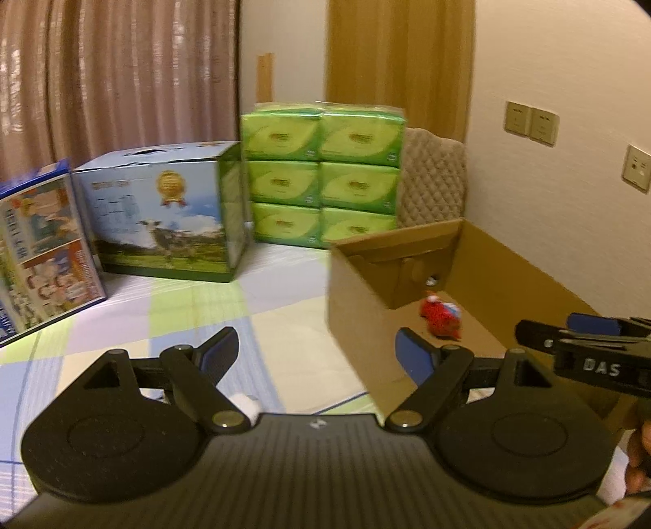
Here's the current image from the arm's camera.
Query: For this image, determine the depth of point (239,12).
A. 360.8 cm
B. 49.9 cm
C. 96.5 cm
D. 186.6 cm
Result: C
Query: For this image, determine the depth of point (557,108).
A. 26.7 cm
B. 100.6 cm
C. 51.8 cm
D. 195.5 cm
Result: C
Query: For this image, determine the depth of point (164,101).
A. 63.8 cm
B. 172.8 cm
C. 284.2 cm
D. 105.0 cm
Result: D
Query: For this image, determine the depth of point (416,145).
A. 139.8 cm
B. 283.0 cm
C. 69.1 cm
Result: C
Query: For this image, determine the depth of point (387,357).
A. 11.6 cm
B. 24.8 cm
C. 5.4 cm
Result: B
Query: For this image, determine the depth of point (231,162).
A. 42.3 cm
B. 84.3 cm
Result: A
